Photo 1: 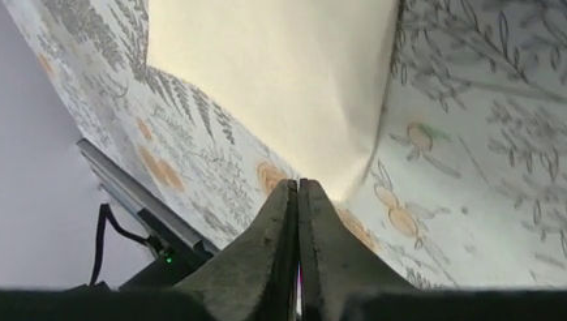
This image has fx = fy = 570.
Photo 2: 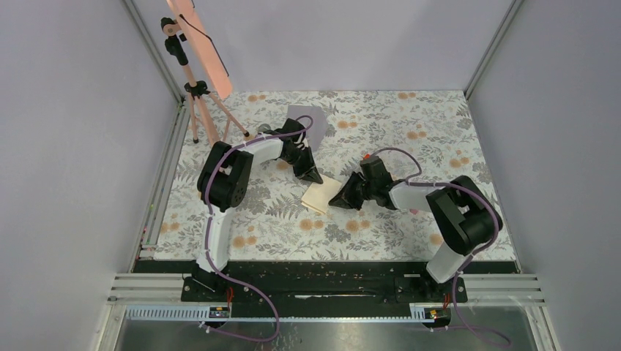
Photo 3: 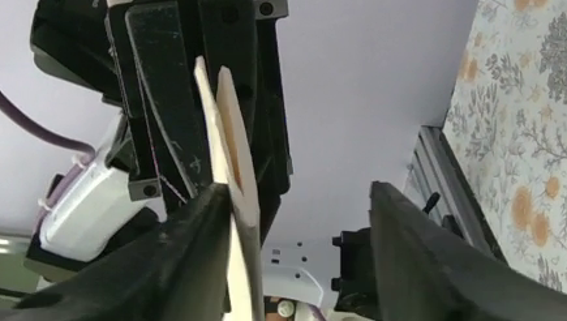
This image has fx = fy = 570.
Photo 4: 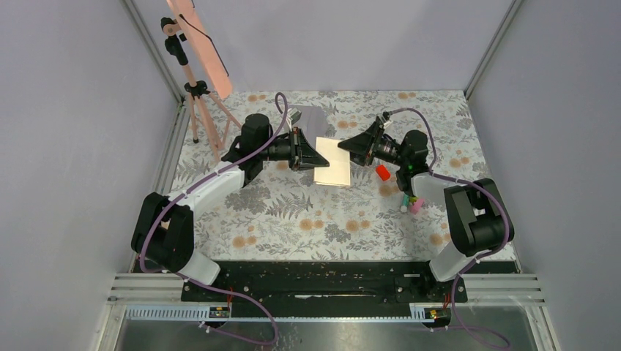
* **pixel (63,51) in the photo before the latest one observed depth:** 315 mm
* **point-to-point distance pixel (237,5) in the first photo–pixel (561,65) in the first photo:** 106 mm
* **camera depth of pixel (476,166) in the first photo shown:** 134 mm
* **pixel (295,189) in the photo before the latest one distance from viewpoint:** 936 mm
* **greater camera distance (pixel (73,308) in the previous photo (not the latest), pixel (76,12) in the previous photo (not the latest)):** pixel (76,12) in the previous photo (not the latest)
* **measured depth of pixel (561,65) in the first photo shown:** 99 mm
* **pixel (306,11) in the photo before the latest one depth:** 780 mm
